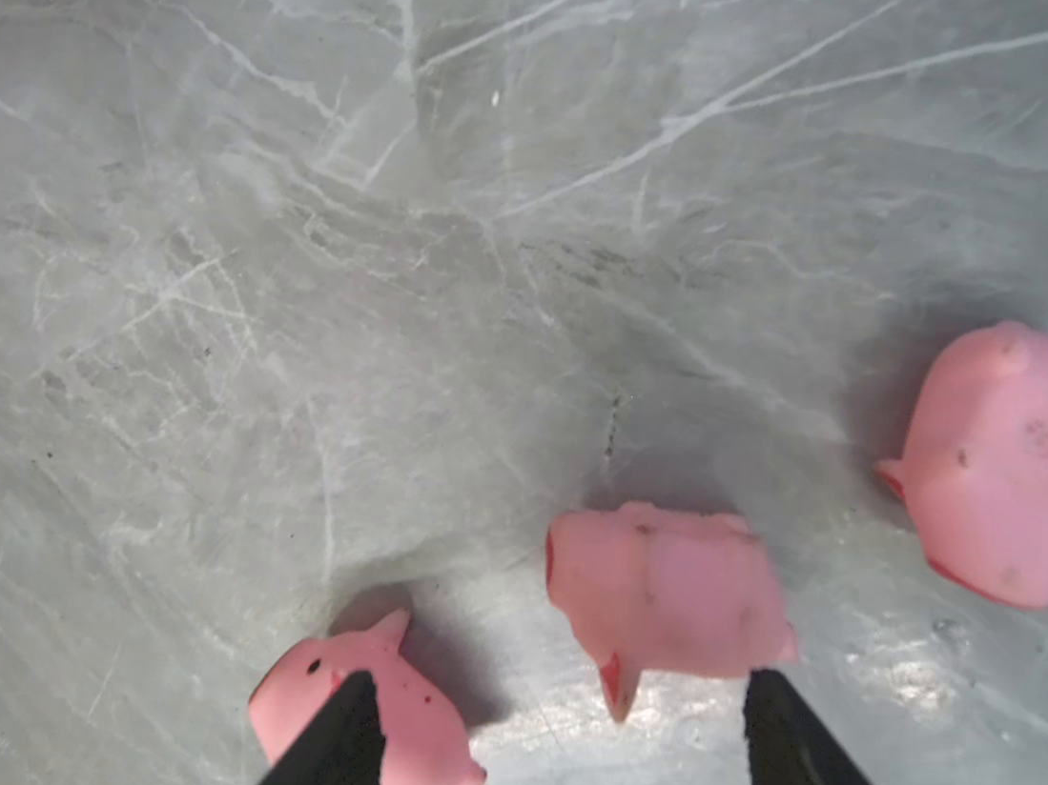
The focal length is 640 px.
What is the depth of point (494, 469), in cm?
15.1
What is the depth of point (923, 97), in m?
0.14
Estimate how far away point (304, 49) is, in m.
0.16
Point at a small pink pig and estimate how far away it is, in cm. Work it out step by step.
Position in the image: (664, 587)
Endpoints: (571, 625), (767, 555)
Size in the image = √((767 - 571)² + (625 - 555)²) = 208 px
Physical size ≈ 3.9 cm
Depth = focal length × physical size / size in the image = 640 × 3.9 / 208 = 12.0 cm
